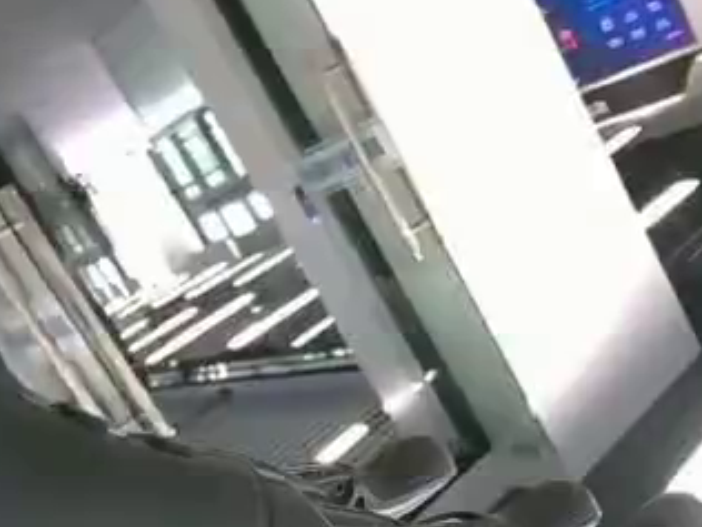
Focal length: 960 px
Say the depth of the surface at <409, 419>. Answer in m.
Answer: 4.01
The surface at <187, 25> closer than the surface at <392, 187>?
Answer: No
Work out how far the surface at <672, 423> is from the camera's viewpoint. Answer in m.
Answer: 3.39
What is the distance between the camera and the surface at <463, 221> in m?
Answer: 3.26
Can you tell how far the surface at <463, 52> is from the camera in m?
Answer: 3.33
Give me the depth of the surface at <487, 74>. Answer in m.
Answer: 3.37
